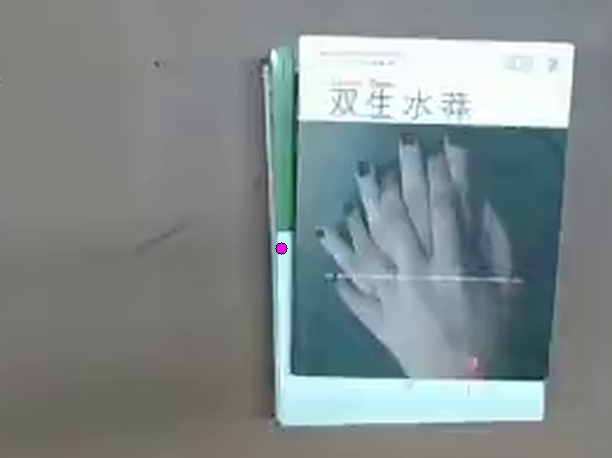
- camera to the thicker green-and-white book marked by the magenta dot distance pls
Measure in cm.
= 57.3
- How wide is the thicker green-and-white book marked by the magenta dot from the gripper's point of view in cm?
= 18.2
